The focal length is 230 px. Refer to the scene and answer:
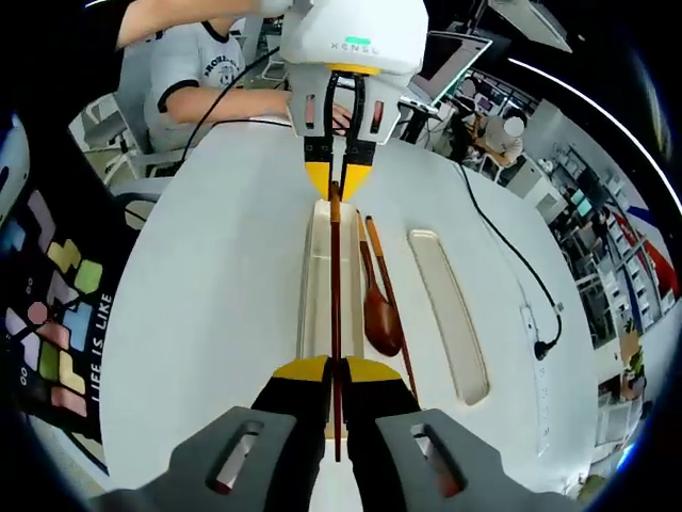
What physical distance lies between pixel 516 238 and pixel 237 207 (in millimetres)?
588

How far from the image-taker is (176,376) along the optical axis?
0.425 ft

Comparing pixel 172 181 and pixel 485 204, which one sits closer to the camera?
pixel 172 181

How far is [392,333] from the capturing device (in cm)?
19.3

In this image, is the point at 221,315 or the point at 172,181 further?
the point at 172,181

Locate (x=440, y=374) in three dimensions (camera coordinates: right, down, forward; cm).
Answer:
(10.9, 12.6, 19.5)

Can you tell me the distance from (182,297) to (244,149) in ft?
0.827

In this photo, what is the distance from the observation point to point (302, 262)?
0.742 feet

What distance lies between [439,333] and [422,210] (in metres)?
0.202

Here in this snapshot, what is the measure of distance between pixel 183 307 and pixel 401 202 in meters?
0.325

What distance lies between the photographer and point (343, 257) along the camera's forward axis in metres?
0.243

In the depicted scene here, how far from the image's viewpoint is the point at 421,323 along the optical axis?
0.739ft

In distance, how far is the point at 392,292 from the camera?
9.23 inches

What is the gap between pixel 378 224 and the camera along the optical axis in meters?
0.293

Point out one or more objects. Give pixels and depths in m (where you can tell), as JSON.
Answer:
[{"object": "person", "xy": [203, 75]}, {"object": "cream case tray", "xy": [315, 280], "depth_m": 0.217}, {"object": "brown spoon", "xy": [380, 316], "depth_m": 0.202}, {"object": "chopstick", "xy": [335, 288]}, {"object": "colourful puzzle mat", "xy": [62, 320]}, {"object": "white table", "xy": [213, 267], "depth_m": 0.195}]

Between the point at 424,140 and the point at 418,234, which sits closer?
the point at 418,234

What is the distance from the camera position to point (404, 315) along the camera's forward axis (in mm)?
226

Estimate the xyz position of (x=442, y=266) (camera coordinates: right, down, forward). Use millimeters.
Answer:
(143, 14, 283)
